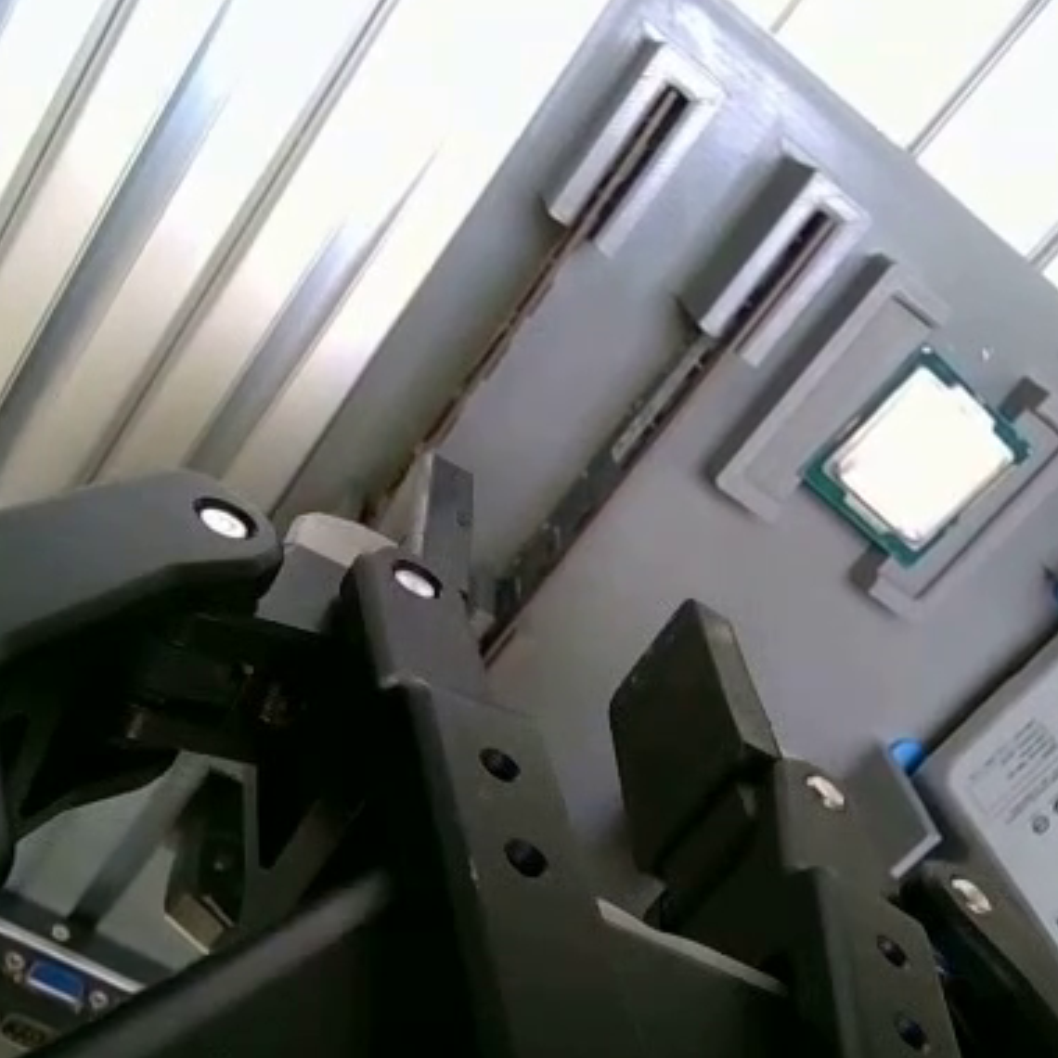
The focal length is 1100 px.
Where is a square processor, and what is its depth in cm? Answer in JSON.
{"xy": [925, 452], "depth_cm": 23.7}
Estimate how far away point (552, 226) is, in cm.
22.5
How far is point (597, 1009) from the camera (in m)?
0.069
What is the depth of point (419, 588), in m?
0.118
